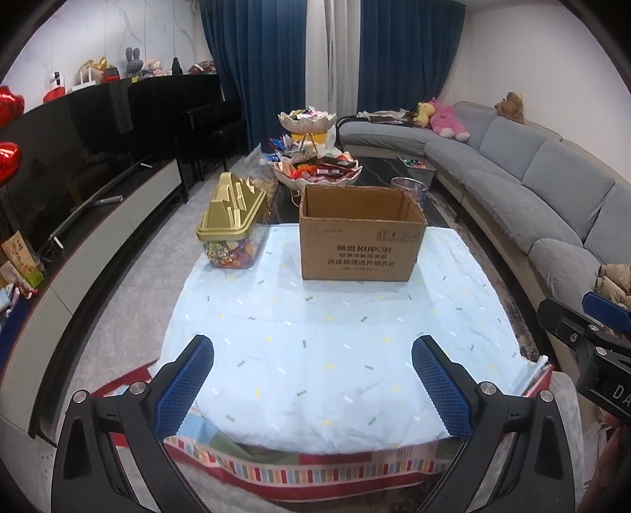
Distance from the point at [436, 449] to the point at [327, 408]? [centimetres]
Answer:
25.0 centimetres
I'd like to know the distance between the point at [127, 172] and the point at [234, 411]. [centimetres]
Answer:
173.8 centimetres
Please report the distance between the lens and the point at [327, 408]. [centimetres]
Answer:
31.1 centimetres
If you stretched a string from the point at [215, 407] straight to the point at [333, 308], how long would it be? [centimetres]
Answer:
27.2 centimetres
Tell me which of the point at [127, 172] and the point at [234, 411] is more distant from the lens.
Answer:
The point at [127, 172]
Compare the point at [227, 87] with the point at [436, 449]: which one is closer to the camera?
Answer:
The point at [436, 449]
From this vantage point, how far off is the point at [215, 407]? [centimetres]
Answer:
30.5 centimetres
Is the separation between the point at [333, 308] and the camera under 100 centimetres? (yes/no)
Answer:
Yes
